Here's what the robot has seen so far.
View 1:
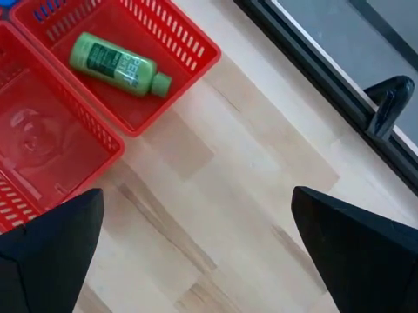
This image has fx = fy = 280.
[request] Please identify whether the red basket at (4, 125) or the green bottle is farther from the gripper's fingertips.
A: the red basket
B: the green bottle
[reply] A
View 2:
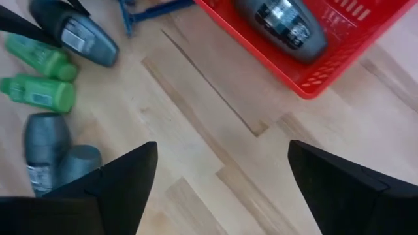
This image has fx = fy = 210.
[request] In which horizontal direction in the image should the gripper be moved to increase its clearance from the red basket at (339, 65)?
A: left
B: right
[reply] A
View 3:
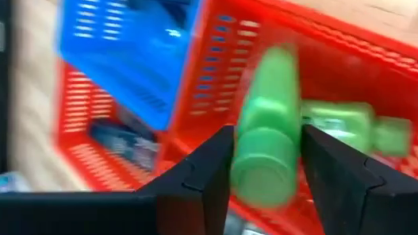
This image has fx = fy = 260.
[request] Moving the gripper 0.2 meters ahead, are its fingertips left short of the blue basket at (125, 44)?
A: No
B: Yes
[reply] A
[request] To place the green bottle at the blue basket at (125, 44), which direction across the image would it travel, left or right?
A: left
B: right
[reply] A
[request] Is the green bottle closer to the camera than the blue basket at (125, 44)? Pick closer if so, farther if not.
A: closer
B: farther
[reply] A
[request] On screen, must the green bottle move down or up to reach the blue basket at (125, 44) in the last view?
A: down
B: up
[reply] B
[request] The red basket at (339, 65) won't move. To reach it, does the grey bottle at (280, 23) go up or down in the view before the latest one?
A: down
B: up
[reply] A
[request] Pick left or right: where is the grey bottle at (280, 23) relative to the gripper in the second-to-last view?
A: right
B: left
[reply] A
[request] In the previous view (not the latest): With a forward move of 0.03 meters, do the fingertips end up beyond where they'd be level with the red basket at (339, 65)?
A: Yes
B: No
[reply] B
